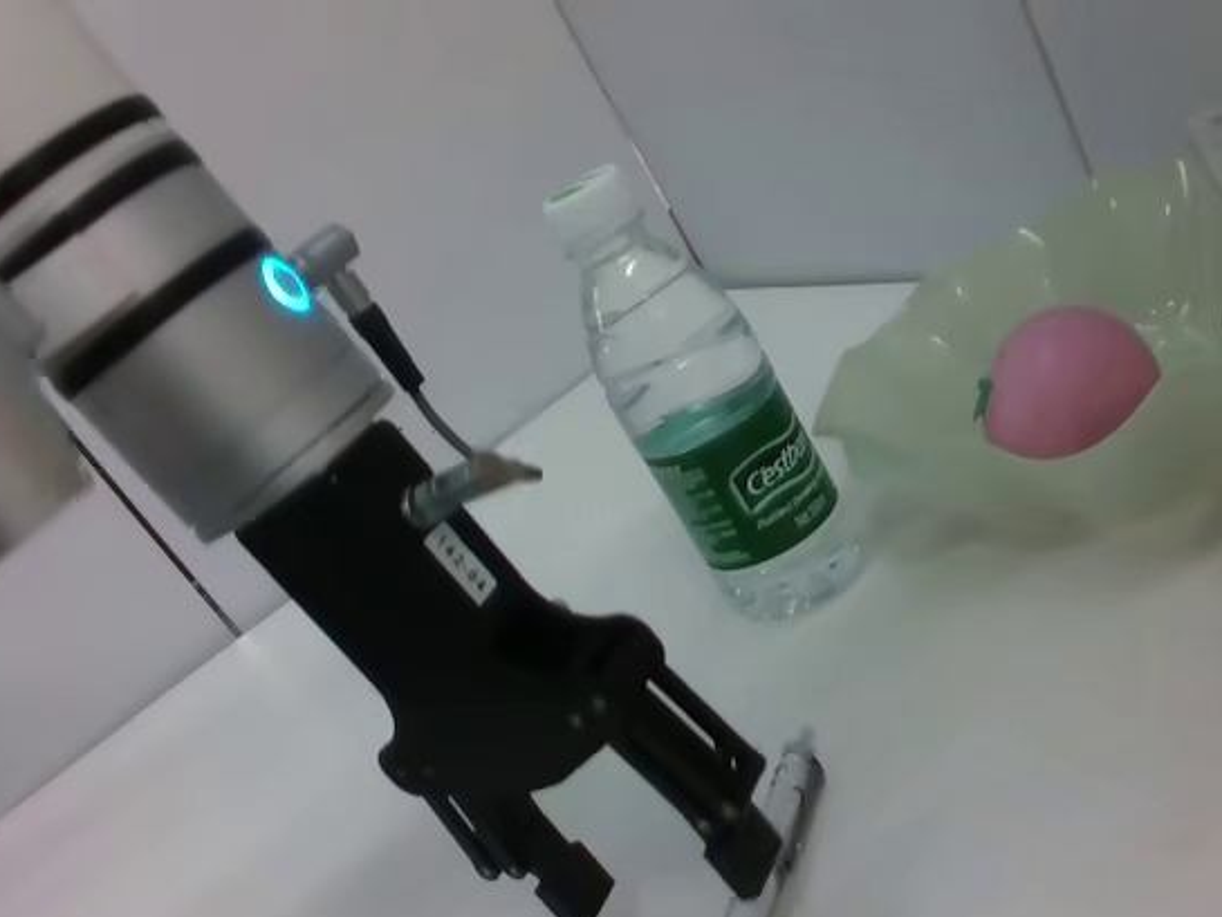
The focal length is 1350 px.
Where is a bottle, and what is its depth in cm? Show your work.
Location: (720, 427)
Edges: (576, 182), (814, 604)
Span in the image = √((814 − 576)² + (604 − 182)²) = 484 px
Actual span ≈ 18.0 cm
Depth = focal length × actual span / span in the image = 1350 × 18.0 / 484 = 50.2 cm
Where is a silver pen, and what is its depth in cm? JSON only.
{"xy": [750, 915], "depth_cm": 39.2}
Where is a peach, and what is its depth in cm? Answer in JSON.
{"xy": [1068, 377], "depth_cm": 46.5}
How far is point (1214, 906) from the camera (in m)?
0.321
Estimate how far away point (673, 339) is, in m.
0.481
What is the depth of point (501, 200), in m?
0.899
